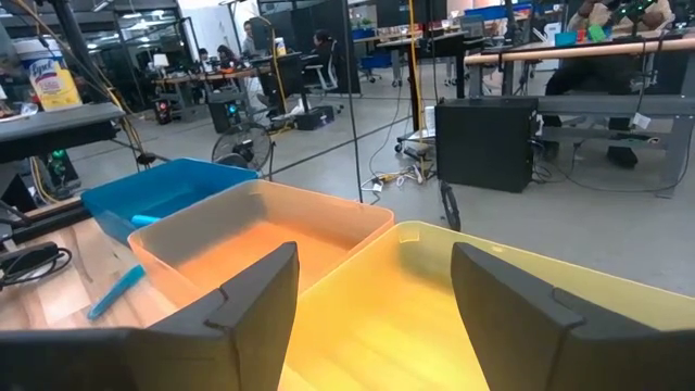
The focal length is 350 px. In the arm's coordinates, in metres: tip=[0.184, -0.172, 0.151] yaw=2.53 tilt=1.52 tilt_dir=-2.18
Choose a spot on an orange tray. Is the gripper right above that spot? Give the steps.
Orange tray: pixel (261, 235)
Going straight down, the gripper lands: below the picture
Error right in the picture ≈ -0.148 m
Error up in the picture ≈ 0.337 m
Picture right, in the arm's axes = (cos(yaw), sin(yaw)) = (cos(2.53), sin(2.53)) = (-0.819, 0.574)
Picture up, in the arm's axes = (-sin(yaw), cos(yaw)) = (-0.574, -0.819)
Move = error right × picture right + error up × picture up = -0.148 × (-0.819, 0.574) + 0.337 × (-0.574, -0.819) = (-0.072, -0.361) m
Target = tip + move = (0.184, -0.172) + (-0.072, -0.361) = (0.112, -0.533) m
Length of the move = √((-0.072)² + (-0.361)²) = 0.368 m
Lined up (within 0.02 m)? 0.368 ≥ 0.02, so no
